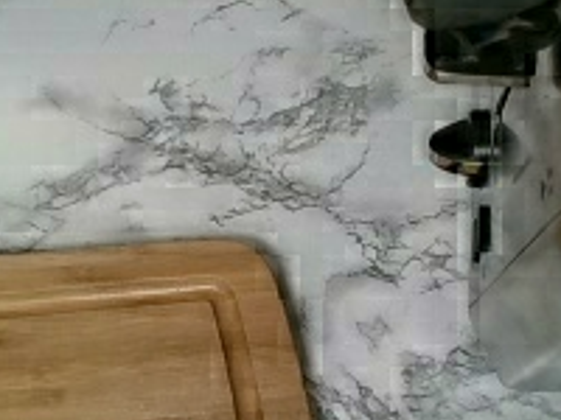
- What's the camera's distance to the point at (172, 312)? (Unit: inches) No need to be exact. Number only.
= 13
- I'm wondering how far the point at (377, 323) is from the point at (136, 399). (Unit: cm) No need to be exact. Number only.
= 9
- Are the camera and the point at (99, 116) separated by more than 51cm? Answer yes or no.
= No
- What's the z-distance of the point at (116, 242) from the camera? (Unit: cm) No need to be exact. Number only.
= 35
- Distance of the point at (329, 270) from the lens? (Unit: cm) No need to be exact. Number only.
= 34
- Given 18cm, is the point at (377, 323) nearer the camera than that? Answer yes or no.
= No
